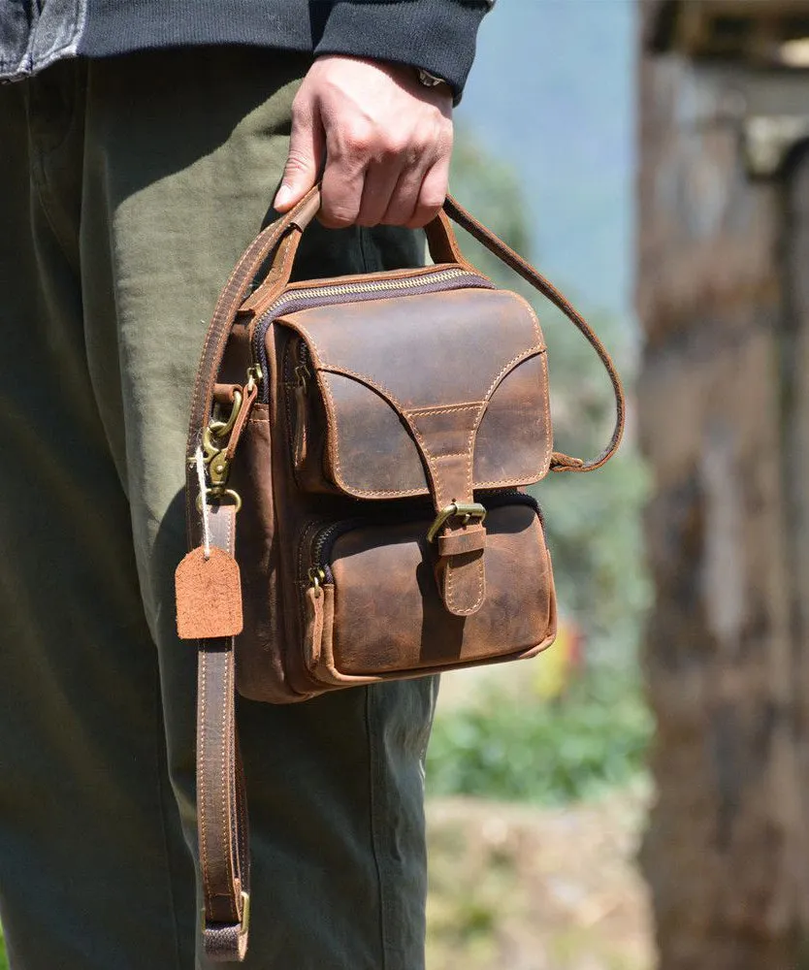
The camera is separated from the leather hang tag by 4.1 feet.
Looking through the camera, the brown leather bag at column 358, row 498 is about 4.2 feet away.
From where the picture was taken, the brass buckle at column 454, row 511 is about 4.2 feet away.
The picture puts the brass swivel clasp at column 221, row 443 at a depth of 4.2 feet.
